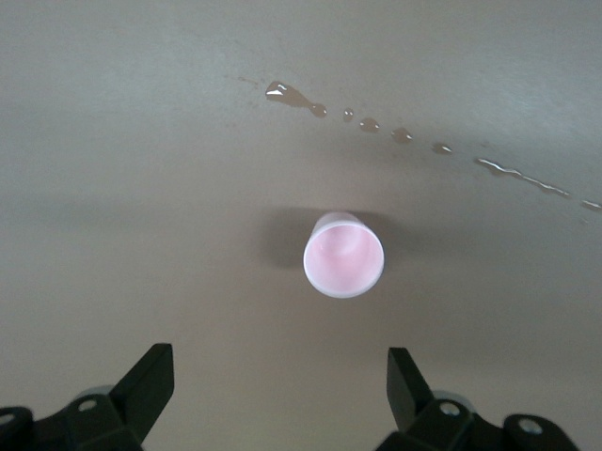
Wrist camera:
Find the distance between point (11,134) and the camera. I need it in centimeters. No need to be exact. Close to 40 centimeters.
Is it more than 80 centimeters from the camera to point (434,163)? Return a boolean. False
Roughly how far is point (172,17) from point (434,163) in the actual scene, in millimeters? My estimate is 312 millimeters.
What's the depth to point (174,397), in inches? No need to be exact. Point (174,397) sits about 20 inches away.
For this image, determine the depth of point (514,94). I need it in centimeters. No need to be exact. Estimated at 38 centimeters.
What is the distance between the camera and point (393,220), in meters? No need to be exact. Somewhere near 0.42 meters.
